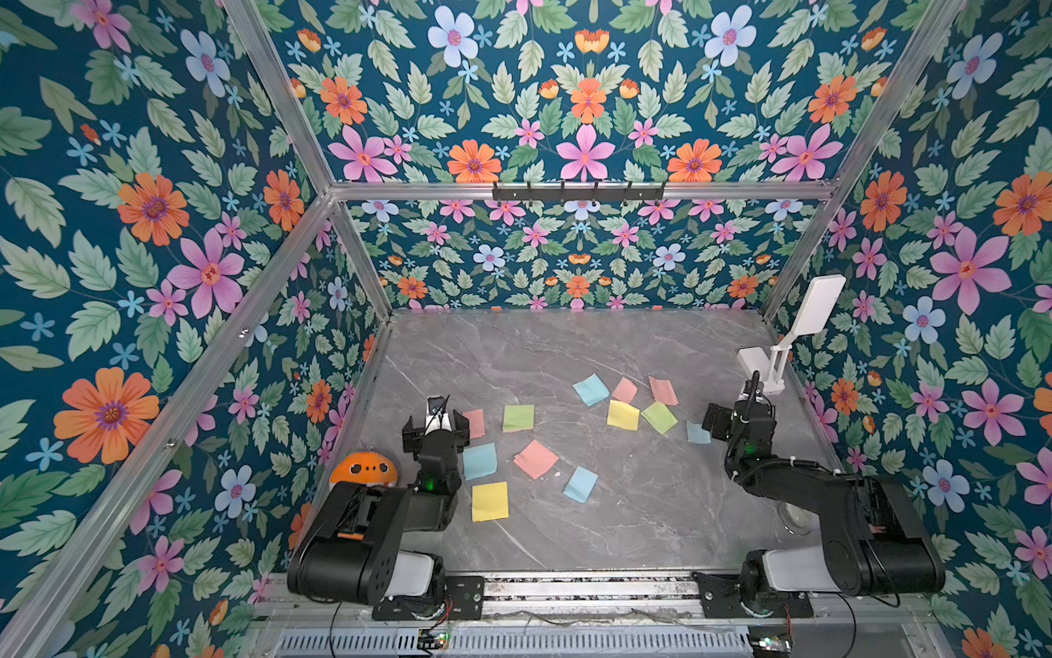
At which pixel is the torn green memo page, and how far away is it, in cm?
(658, 414), 100.6 cm
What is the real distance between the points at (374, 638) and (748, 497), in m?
0.788
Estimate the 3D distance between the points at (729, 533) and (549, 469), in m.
0.399
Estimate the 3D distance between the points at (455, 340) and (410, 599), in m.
0.658
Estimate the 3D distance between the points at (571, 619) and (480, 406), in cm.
50.1
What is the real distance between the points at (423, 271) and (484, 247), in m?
0.200
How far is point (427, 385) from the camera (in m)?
1.064
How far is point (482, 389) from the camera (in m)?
1.059
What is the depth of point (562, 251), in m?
1.109
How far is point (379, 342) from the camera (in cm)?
121.4
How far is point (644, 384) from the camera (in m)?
1.059
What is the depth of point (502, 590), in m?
0.765
